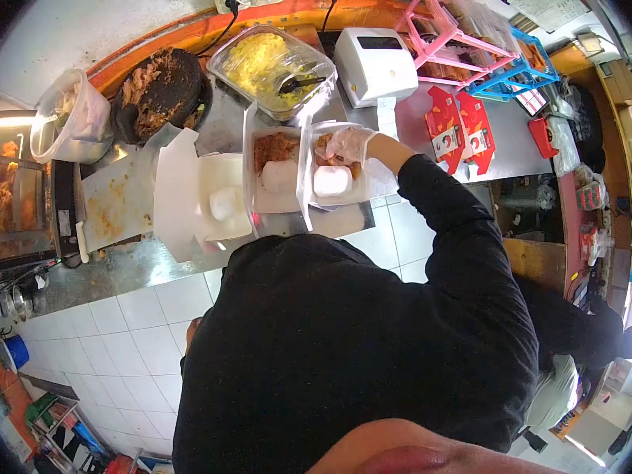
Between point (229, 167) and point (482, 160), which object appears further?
point (482, 160)

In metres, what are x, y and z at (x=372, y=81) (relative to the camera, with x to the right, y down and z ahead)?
(0.141, -0.396, 0.513)

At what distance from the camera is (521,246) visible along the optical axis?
1134 mm

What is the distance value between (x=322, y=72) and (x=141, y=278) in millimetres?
712

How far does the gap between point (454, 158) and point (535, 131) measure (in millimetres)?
810

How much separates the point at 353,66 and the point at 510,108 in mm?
846

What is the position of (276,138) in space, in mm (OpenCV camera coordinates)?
(-89, -219, 507)

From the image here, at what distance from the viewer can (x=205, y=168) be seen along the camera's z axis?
502 millimetres

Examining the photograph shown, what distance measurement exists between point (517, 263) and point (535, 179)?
585mm

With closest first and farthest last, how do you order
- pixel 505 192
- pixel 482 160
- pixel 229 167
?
pixel 229 167
pixel 482 160
pixel 505 192

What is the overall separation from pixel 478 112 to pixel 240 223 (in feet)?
2.533

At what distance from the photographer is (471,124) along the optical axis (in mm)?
608

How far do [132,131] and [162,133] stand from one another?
11.0cm

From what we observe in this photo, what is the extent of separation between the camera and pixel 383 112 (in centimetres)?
61.9

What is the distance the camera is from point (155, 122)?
0.472 meters

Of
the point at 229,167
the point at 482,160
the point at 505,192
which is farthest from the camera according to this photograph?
the point at 505,192

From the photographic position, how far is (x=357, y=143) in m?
0.436

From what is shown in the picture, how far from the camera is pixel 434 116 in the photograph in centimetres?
63.1

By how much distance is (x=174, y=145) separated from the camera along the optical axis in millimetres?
396

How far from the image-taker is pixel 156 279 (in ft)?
1.786

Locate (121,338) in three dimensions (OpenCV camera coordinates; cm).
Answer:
(-154.0, 78.4, 132.3)
